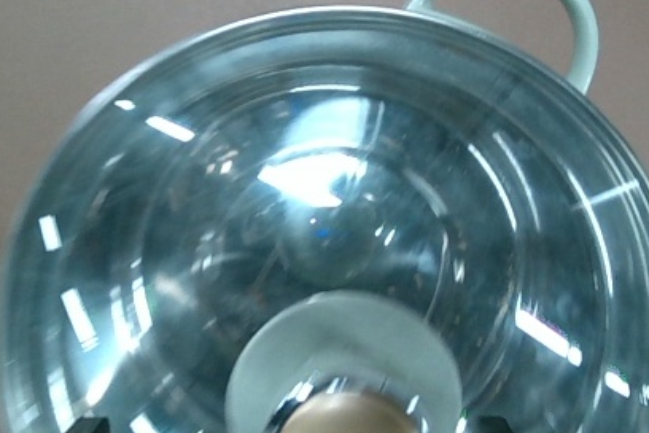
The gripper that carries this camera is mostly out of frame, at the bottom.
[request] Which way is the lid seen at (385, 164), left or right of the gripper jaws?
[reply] Right.
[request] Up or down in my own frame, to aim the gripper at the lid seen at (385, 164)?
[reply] Up.
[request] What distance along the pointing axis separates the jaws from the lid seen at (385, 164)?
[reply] About 126 mm.
